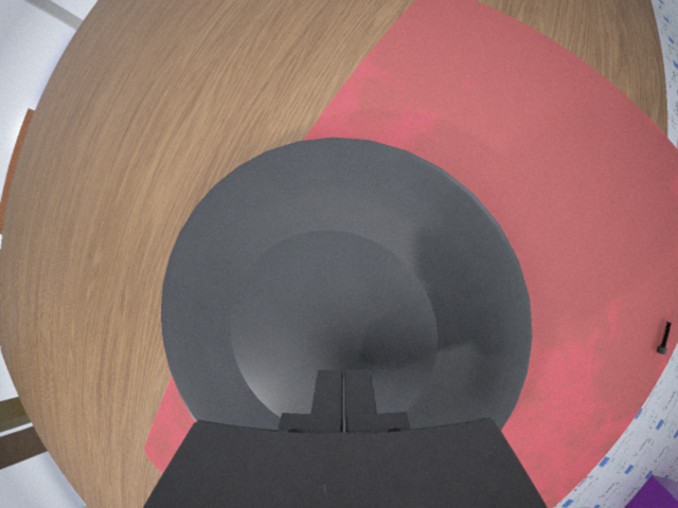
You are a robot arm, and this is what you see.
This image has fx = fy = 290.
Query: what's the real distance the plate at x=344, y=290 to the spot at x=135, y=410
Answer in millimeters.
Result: around 255 mm
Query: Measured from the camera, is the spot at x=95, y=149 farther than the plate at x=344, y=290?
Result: yes
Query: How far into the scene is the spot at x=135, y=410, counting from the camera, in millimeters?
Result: around 212 mm
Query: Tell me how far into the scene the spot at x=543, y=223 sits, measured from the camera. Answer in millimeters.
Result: around 138 mm
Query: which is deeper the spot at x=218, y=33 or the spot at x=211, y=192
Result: the spot at x=218, y=33
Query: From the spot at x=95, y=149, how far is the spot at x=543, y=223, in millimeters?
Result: around 426 mm
